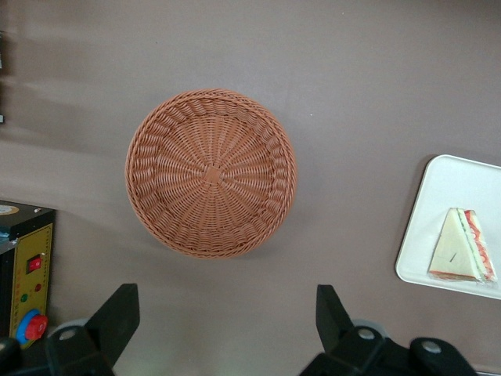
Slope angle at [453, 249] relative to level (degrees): 88
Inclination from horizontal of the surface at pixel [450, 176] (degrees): 0
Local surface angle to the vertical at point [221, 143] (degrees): 87
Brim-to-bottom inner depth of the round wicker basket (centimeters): 4
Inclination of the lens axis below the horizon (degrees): 80
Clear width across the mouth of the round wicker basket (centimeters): 28
